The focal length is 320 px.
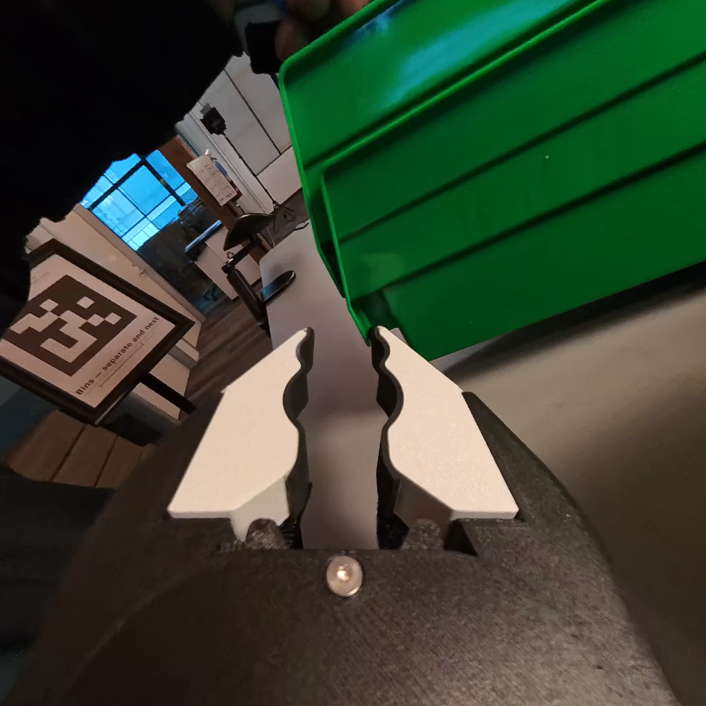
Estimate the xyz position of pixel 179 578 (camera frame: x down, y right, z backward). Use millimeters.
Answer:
(35, -27, -48)

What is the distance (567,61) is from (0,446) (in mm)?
2308

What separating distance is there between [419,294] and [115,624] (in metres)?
0.138

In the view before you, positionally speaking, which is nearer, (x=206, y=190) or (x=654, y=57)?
(x=654, y=57)

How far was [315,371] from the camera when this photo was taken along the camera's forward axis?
11.60 inches

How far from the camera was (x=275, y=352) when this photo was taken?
0.364 ft

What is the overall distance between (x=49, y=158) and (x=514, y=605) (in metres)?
0.295

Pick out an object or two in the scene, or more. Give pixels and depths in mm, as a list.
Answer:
- framed marker card (78, 328): 561 mm

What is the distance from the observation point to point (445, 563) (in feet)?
0.171

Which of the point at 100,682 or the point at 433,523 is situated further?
the point at 433,523

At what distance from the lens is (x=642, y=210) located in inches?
5.07

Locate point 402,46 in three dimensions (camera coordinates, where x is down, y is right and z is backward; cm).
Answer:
(-9.9, 1.6, -10.4)

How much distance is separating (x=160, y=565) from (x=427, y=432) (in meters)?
0.062

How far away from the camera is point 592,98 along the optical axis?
0.108 meters

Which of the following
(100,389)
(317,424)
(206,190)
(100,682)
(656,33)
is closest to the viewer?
(100,682)

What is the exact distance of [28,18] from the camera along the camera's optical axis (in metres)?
0.127

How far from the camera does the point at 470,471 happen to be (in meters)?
0.072

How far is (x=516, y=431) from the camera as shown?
16.0 cm
